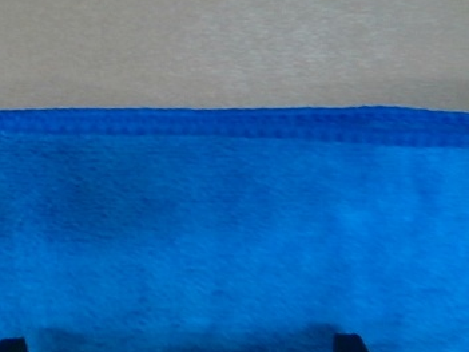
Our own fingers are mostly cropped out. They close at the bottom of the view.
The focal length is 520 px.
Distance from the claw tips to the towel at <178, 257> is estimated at 35 millimeters.
